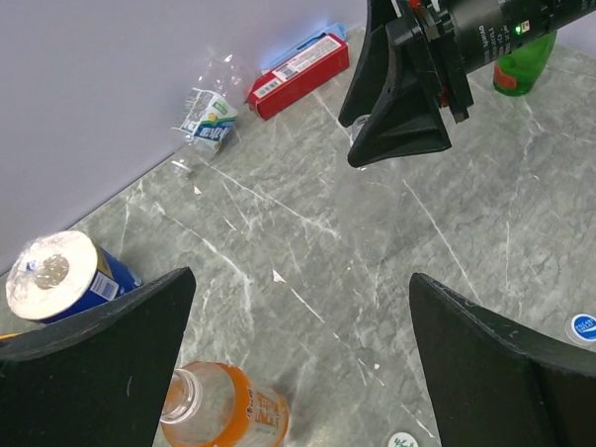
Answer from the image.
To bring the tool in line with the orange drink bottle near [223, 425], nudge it left.
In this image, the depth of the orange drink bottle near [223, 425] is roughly 0.25 m.
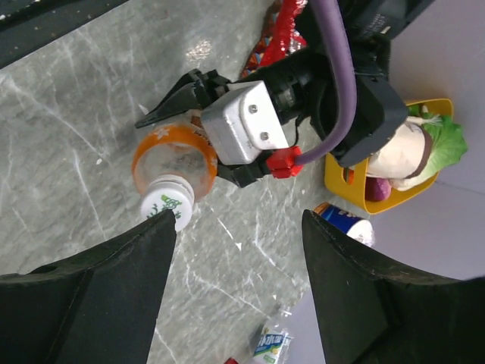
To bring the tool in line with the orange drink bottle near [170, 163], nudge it left.
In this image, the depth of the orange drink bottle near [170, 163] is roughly 0.20 m.
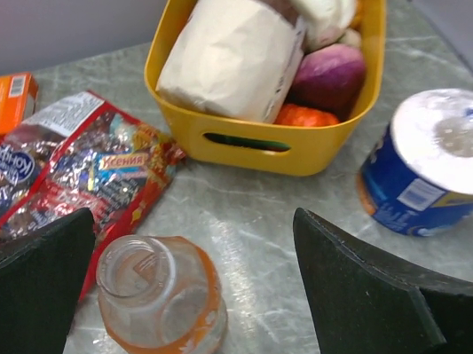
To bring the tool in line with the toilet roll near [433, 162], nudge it right.
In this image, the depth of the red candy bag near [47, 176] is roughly 0.35 m.
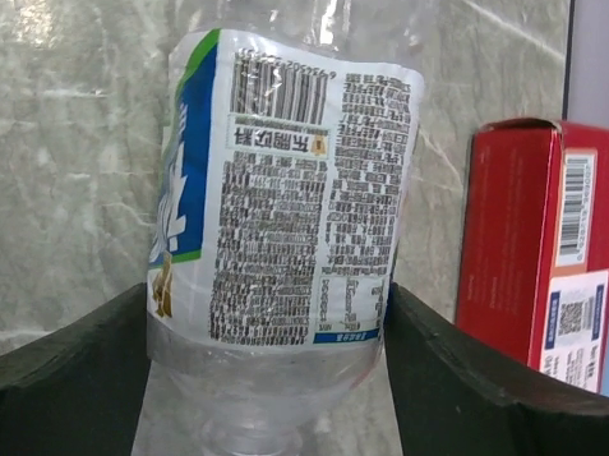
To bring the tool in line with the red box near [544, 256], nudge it right.
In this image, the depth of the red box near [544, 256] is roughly 0.19 m.
